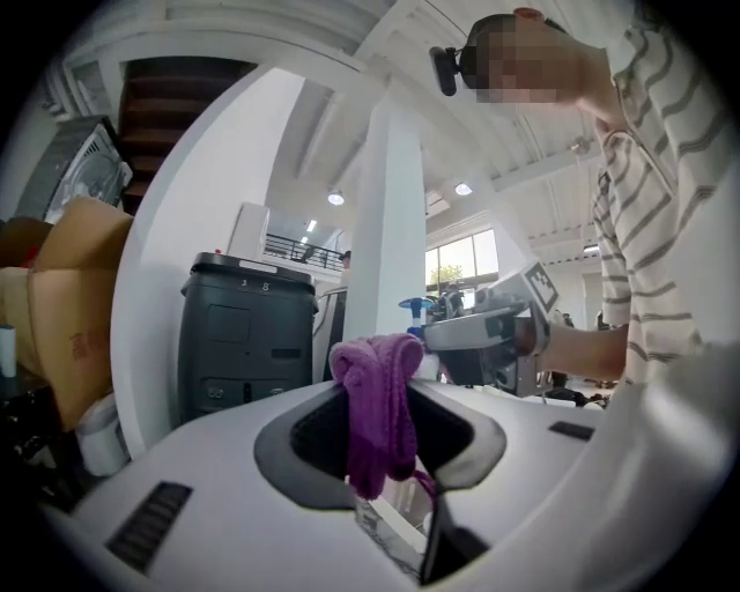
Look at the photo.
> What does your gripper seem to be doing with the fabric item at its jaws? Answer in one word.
Holding
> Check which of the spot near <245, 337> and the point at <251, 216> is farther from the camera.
The point at <251, 216>.
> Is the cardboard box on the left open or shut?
The cardboard box is open, with its flaps sticking up.
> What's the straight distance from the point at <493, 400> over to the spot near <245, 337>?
703 mm.
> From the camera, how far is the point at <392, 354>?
95 mm.
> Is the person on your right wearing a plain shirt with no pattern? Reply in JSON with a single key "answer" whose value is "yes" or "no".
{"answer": "no"}
